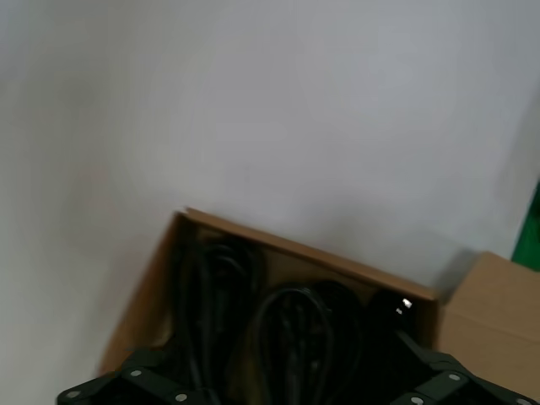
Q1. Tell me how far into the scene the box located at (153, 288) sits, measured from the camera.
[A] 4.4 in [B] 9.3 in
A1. [B]

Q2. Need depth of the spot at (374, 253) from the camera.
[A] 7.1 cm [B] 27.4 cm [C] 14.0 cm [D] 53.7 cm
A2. [B]

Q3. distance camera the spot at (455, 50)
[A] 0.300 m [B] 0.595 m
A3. [A]

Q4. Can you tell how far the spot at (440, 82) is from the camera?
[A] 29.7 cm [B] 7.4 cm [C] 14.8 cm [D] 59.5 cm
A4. [A]

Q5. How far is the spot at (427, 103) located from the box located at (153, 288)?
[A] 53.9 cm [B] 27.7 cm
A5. [B]

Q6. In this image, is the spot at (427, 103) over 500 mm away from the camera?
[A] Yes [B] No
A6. [B]

